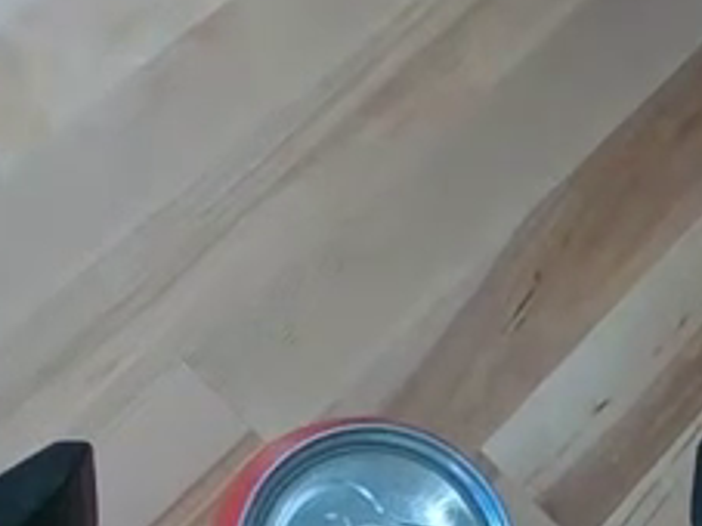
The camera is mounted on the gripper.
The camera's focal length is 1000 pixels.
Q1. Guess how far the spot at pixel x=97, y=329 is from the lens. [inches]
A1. 12.6in

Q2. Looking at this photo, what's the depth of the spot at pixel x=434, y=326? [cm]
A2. 33.6cm

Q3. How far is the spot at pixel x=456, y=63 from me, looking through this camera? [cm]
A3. 37.8cm

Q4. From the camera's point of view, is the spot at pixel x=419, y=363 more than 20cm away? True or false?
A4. True

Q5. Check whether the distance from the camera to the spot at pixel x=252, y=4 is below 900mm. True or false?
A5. True

